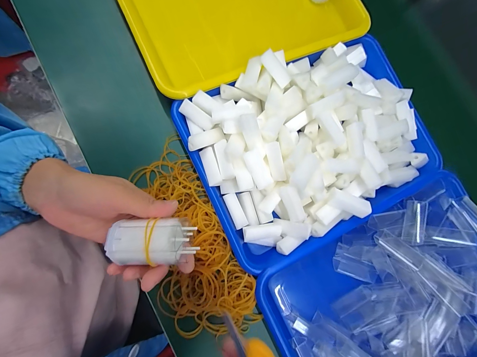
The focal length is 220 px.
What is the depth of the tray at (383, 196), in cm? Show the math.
Endpoints: (214, 210), (418, 114)
Actual size ≈ 29.5 cm
Apparent size = √((418 − 214)² + (210 − 114)²) = 225 px
Distance from the camera = focal length × actual size / apparent size = 220 × 29.5 / 225 = 28.8 cm
